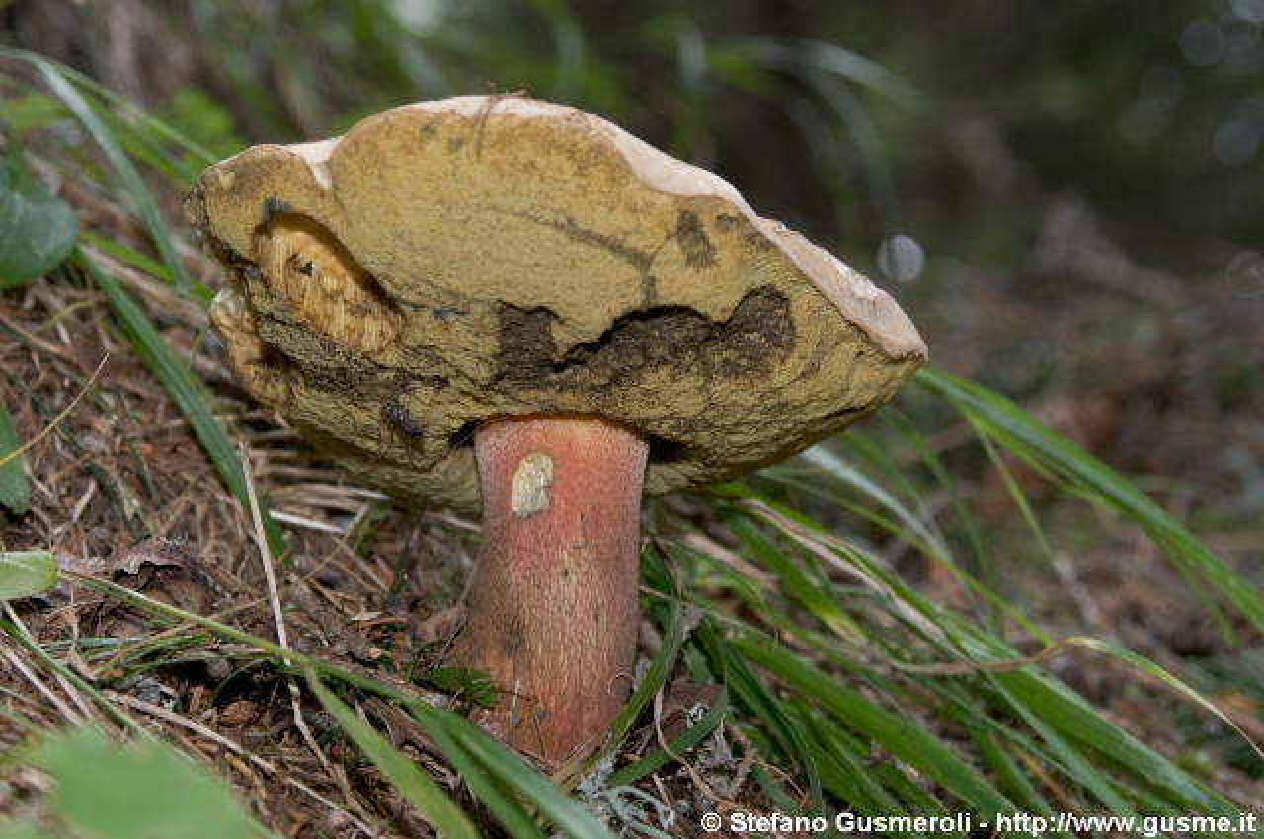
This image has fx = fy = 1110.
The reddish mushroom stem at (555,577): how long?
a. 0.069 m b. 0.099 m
a
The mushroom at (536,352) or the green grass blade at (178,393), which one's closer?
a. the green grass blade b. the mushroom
b
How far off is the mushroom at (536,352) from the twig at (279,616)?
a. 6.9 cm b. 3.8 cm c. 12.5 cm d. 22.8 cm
a
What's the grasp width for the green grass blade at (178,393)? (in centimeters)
0.6 cm
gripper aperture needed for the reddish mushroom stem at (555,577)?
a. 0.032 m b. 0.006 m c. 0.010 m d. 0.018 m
a
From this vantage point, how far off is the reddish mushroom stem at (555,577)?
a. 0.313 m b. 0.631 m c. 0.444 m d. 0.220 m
d
